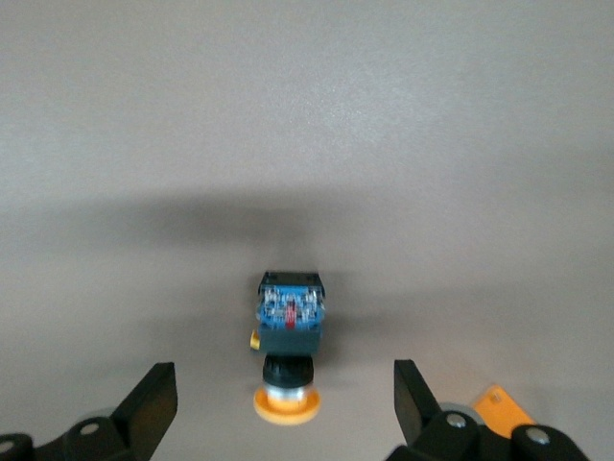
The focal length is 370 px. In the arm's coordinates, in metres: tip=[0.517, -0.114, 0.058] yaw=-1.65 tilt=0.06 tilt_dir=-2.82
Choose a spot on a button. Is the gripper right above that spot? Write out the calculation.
Button: pixel (289, 330)
Where the gripper would land: (286, 331)
Gap right in the picture ≈ 0.001 m
Gap up in the picture ≈ 0.000 m
Picture right, in the arm's axes = (cos(yaw), sin(yaw)) = (cos(-1.65), sin(-1.65)) = (-0.079, -0.997)
Picture up, in the arm's axes = (-sin(yaw), cos(yaw)) = (0.997, -0.079)
Move = gap right × picture right + gap up × picture up = 0.001 × (-0.079, -0.997) + 0.000 × (0.997, -0.079) = (0.000, -0.001) m
Target = tip + move = (0.517, -0.114) + (0.000, -0.001) = (0.517, -0.115) m
Length of the move = √(0.000² + (-0.001)²) = 0.001 m
Lined up (within 0.02 m)? 0.001 < 0.02, so yes
